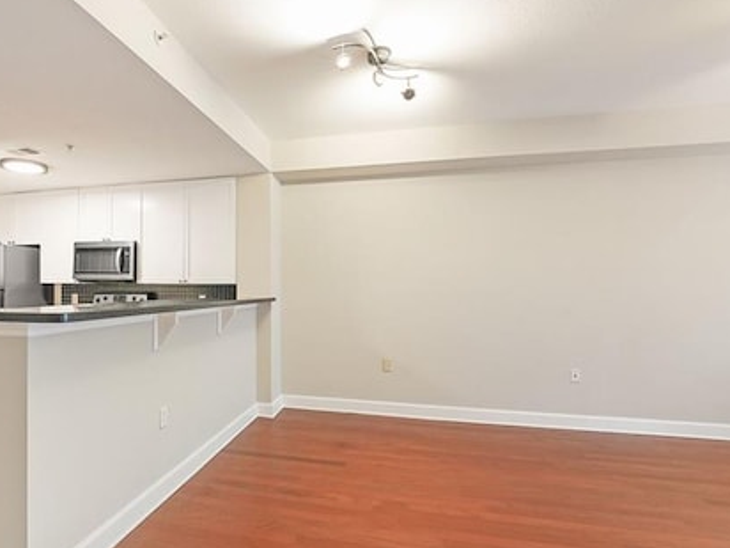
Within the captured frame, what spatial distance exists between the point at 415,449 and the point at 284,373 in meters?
1.61

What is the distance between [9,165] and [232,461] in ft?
9.92

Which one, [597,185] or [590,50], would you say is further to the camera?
[597,185]

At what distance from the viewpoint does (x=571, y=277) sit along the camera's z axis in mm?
4337

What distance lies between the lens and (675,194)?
429 cm

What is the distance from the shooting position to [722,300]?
423 centimetres

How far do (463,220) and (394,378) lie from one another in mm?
1598

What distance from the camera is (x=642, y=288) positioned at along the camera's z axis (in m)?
4.29

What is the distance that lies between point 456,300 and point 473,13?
8.17ft

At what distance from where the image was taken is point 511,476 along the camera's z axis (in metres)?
3.10

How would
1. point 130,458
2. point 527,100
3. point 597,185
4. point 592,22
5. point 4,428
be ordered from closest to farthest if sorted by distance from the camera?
point 4,428 → point 130,458 → point 592,22 → point 527,100 → point 597,185

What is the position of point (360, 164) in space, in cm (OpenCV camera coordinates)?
(-8, -95, 417)

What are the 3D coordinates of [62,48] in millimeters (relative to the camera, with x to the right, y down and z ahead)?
(-1342, -995, 1908)

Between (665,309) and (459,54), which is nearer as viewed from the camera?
(459,54)

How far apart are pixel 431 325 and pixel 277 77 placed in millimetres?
2560

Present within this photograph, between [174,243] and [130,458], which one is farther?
[174,243]

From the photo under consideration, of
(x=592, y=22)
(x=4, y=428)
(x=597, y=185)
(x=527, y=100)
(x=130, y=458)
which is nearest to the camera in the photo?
(x=4, y=428)

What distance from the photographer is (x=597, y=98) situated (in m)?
3.73

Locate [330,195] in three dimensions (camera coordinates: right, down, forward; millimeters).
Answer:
(-380, -748, 4577)

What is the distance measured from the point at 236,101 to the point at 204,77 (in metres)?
0.52

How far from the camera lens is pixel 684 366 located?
4.23m

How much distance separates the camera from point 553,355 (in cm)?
432

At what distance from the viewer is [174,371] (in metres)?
2.57
